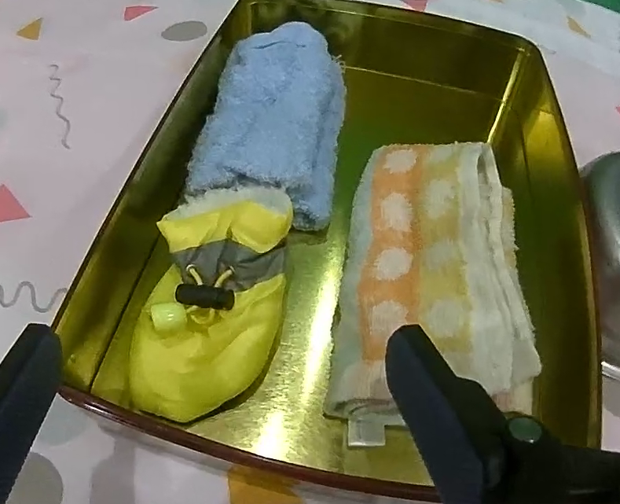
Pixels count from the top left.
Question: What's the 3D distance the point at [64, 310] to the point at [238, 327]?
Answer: 58 millimetres

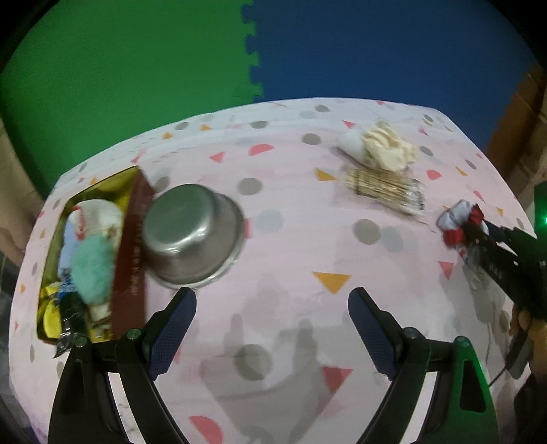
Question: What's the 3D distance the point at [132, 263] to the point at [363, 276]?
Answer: 234 millimetres

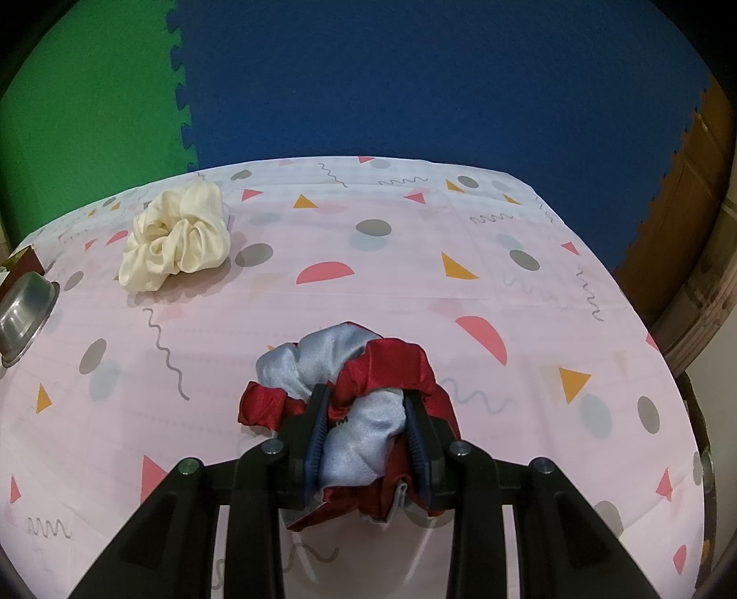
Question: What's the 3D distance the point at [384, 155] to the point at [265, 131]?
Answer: 186 millimetres

